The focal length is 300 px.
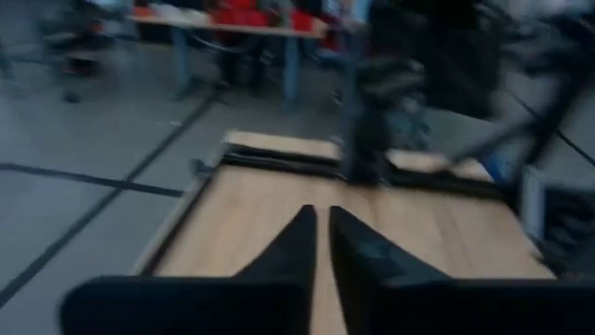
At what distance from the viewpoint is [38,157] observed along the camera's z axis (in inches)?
89.88

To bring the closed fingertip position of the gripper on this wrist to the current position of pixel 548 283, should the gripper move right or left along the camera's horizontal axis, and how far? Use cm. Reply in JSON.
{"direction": "right", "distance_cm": 2.0}

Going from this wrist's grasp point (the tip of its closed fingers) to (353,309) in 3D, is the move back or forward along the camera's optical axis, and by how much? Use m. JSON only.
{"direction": "back", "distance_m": 0.032}

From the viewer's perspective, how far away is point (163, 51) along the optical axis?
4.695 metres

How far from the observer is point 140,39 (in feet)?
15.087

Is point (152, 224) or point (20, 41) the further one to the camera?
point (20, 41)

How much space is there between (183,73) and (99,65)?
1.535 meters

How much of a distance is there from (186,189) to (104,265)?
27.45 inches

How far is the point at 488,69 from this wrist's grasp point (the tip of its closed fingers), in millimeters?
246

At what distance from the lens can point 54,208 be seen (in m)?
1.857

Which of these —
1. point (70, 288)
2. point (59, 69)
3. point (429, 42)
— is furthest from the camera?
point (59, 69)

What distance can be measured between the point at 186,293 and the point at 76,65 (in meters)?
4.717

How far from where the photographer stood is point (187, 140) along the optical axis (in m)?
2.643

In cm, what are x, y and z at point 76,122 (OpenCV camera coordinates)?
(-206.8, -44.6, 276.7)

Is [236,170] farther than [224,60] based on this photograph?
No

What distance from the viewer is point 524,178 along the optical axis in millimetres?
699

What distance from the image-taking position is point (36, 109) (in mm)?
2923

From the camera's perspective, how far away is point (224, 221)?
63.4cm

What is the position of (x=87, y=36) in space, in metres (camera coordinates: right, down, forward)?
(-2.501, -1.579, 3.520)

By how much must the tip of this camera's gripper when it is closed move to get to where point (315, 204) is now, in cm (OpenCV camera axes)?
(2.7, 5.9, 58.8)

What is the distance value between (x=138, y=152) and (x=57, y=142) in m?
0.709

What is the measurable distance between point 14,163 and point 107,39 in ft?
7.637

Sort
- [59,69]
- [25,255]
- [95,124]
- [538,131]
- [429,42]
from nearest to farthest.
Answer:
[429,42] < [538,131] < [25,255] < [95,124] < [59,69]

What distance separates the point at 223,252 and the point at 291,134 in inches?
92.01

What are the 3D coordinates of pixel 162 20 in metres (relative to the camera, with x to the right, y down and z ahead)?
(-1.331, -1.449, 2.896)

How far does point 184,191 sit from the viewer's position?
2.073 meters
